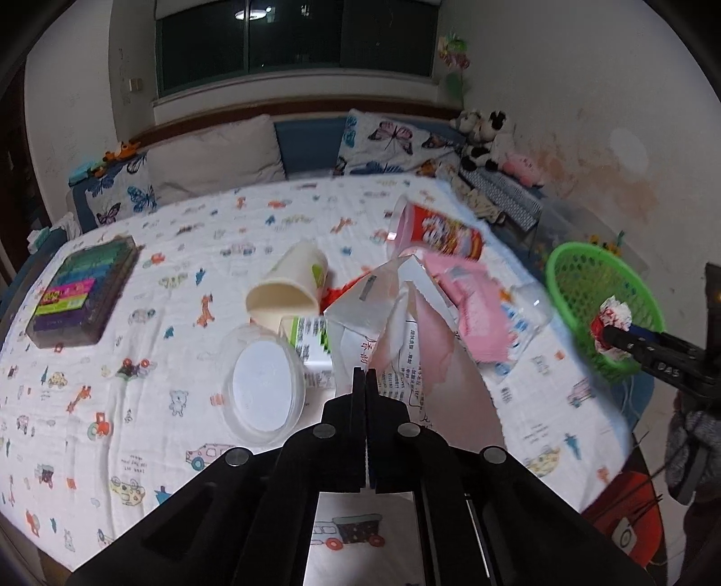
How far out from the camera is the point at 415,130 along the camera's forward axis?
3.595 ft

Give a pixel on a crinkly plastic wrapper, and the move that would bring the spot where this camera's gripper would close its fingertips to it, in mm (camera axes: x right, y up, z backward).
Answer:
(406, 324), offset (24, 26, -9)

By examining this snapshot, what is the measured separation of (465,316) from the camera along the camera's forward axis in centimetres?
20.3

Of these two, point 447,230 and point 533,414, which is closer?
point 533,414

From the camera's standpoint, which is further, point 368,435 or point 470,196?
point 470,196

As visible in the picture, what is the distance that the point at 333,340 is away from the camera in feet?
0.506

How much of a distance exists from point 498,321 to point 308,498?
19.3cm

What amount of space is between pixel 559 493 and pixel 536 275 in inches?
34.92

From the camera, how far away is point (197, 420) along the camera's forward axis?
0.657ft

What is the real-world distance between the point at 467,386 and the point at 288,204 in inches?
17.69

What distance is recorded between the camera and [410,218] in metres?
0.309

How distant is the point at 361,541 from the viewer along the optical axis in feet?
0.479

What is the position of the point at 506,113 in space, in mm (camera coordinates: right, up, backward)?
(720, 947, -974)

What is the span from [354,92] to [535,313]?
1943 mm

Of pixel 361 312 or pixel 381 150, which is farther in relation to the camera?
pixel 381 150

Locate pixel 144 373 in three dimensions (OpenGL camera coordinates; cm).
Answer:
(-22.8, -7.1, -22.4)

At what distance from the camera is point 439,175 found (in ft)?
3.625

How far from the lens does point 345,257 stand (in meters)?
0.365
